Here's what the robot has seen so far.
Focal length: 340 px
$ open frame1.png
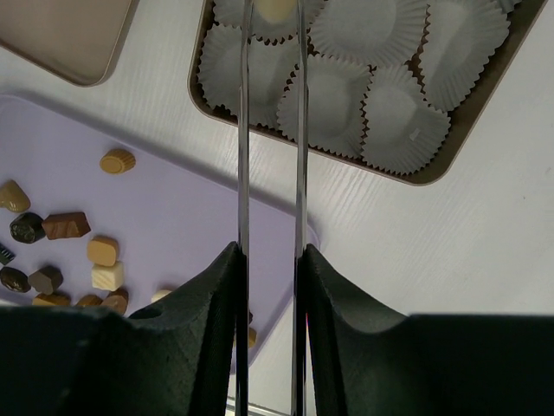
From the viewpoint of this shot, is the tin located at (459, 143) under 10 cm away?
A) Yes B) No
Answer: B
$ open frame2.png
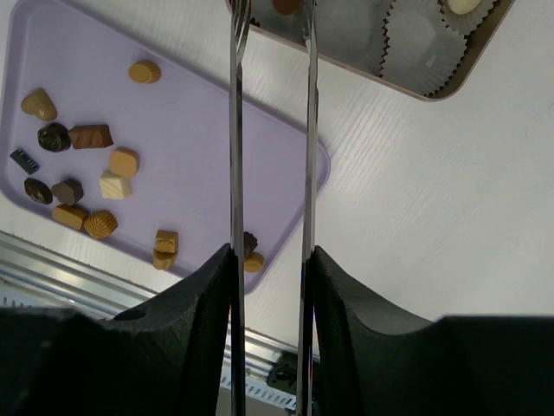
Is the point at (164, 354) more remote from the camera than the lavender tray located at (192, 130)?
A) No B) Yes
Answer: A
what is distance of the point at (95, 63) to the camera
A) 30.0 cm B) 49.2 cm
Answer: A
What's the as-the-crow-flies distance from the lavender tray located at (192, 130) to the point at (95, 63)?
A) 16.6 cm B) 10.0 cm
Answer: B
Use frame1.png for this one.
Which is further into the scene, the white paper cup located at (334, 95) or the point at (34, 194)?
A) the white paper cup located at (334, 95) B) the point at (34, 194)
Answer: B
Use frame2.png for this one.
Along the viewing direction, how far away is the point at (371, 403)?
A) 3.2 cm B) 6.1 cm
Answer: B
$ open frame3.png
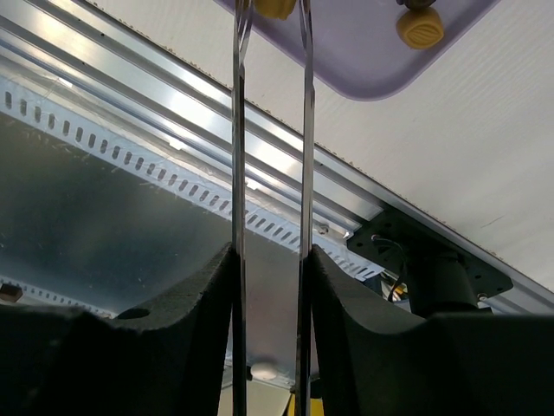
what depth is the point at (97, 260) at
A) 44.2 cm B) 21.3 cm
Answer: A
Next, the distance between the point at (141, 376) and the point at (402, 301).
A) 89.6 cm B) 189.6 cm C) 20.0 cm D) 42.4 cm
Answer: D
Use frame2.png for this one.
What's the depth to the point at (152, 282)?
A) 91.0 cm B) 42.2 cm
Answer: B
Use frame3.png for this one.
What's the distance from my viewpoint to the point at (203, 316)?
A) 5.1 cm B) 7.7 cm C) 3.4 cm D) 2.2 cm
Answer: B
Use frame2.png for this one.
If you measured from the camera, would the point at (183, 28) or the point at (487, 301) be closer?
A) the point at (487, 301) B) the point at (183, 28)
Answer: B
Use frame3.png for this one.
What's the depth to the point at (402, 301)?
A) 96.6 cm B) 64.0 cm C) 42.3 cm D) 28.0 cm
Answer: C
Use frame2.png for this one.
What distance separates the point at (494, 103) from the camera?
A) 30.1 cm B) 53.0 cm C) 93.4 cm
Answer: A
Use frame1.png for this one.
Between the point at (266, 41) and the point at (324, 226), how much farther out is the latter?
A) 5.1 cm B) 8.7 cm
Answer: B
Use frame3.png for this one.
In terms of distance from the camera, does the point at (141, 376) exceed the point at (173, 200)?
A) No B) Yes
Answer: A
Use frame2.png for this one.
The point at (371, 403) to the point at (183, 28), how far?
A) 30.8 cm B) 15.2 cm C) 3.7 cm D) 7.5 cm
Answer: A
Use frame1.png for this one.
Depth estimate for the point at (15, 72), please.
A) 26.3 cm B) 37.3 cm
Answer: A
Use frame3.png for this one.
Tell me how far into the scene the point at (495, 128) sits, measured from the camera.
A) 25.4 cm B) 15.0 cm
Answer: A
